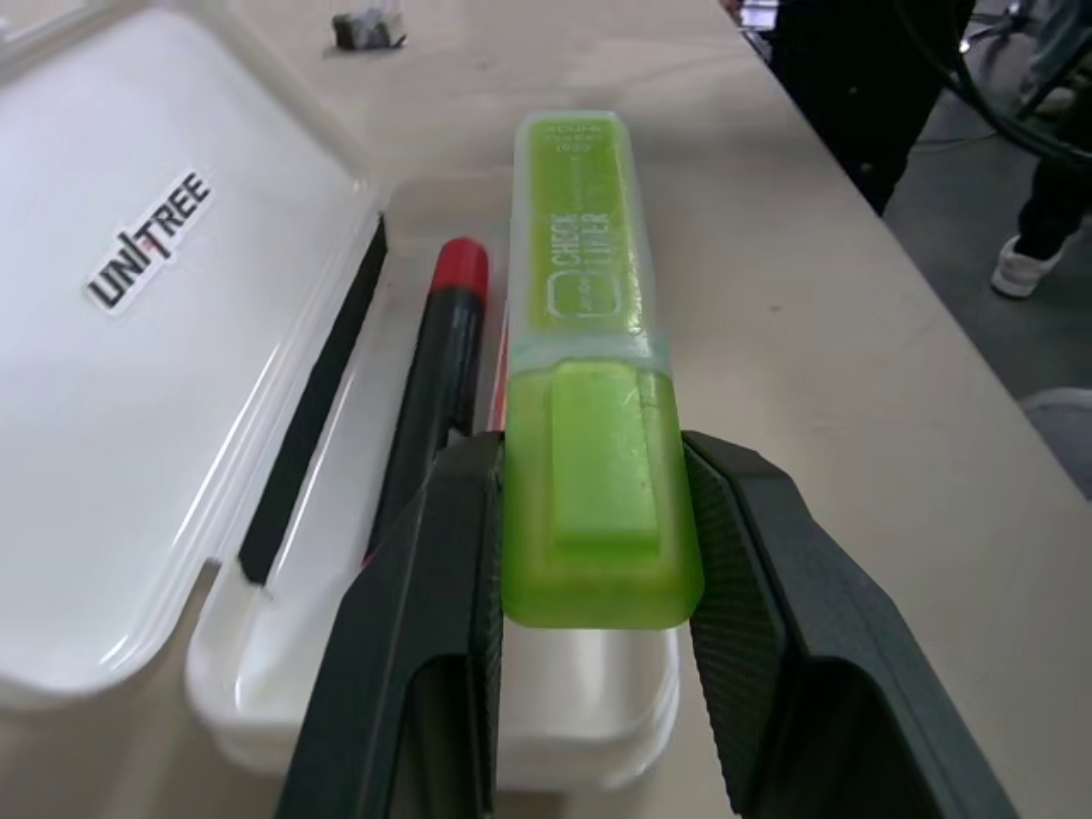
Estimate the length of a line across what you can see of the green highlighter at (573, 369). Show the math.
True span ≈ 2.4 cm
Edge pixels: (509, 368), (670, 371)
Apparent span = √((670 − 509)² + (371 − 368)²) = 161 px
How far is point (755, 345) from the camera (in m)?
0.197
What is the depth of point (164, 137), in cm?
17.2
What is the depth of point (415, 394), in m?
0.166
